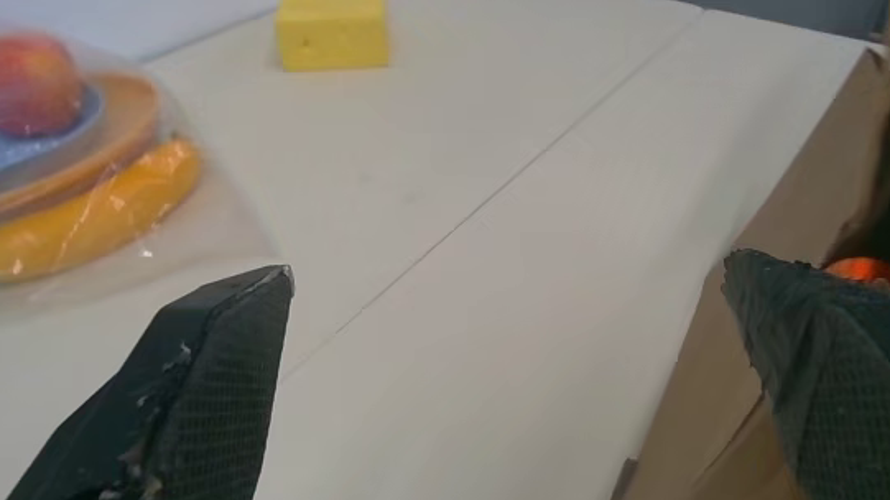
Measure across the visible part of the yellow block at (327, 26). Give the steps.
Actual size ≈ 9.6 cm
Opposite edges: (276, 29), (385, 24)
Size in the image = √((385 - 276)² + (29 - 24)²) = 109 px
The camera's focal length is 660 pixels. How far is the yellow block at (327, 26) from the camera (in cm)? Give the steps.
Depth = focal length × actual size / size in the image = 660 × 9.6 / 109 = 58.1 cm
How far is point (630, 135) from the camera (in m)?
0.51
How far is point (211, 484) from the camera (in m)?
0.07
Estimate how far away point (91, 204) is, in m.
0.40
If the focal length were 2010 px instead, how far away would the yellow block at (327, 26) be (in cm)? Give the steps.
Depth = focal length × actual size / size in the image = 2010 × 9.6 / 109 = 177.0 cm
